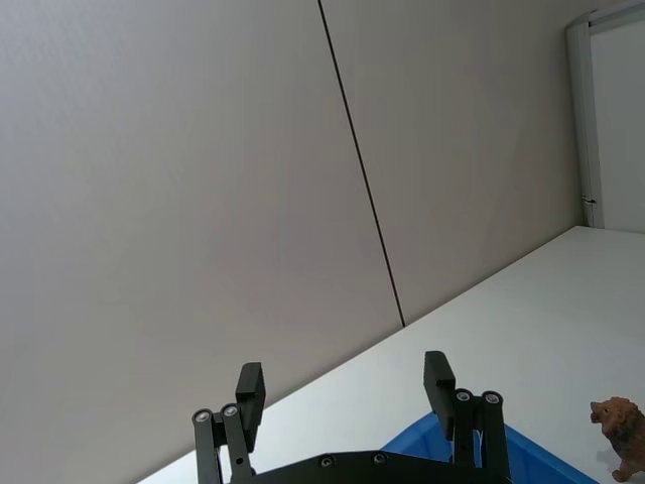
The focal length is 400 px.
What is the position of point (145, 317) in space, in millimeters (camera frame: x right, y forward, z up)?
(-199, 441, -90)

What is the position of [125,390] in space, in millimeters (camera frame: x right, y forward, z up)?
(-223, 442, -173)

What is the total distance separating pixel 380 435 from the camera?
423mm

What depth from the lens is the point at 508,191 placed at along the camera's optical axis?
66.9cm

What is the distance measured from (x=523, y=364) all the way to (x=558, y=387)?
0.05 metres

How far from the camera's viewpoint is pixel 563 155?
28.16 inches

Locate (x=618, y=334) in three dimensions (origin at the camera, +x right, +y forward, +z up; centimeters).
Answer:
(34.6, 46.3, -11.6)

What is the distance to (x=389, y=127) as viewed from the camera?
548mm

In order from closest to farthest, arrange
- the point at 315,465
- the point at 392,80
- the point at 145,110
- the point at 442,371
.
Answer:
the point at 315,465, the point at 442,371, the point at 145,110, the point at 392,80

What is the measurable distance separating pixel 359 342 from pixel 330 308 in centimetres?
7.6

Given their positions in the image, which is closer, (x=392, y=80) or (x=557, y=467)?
(x=557, y=467)

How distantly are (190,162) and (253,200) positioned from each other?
0.08 metres

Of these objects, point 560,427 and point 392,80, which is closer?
point 560,427

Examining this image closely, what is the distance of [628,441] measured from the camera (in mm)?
287

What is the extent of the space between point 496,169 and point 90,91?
57.6cm

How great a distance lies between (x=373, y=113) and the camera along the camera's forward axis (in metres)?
0.54

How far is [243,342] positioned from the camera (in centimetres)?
49.7

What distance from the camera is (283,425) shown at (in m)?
0.47

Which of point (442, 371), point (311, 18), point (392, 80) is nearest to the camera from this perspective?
point (442, 371)

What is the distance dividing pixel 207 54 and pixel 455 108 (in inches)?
14.25

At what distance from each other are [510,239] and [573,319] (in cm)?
20.5

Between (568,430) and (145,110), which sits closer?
(568,430)

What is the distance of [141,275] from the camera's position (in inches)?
17.04
